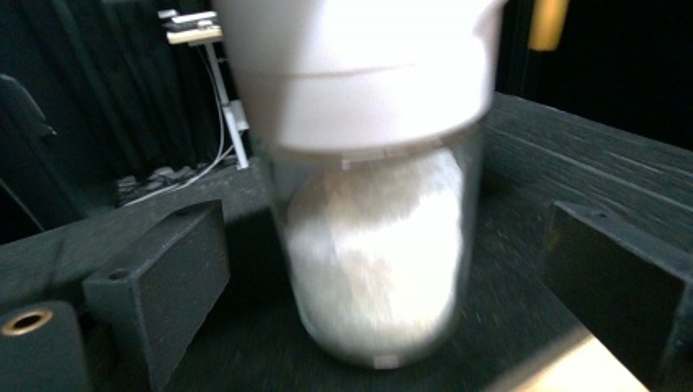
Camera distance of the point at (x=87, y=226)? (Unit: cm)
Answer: About 49.7cm.
